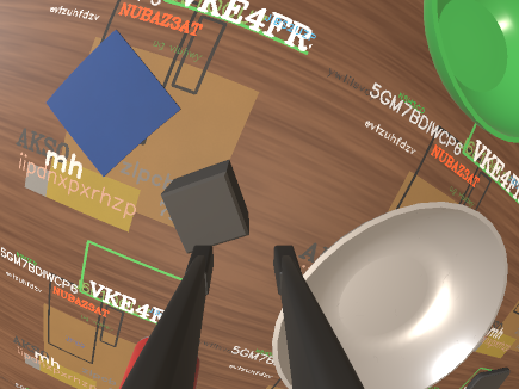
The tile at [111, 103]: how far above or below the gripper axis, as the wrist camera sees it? 7.4 centimetres up
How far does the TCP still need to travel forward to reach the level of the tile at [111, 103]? approx. 3.5 centimetres
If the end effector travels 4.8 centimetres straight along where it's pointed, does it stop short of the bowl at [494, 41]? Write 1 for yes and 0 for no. 0
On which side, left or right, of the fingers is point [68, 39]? left
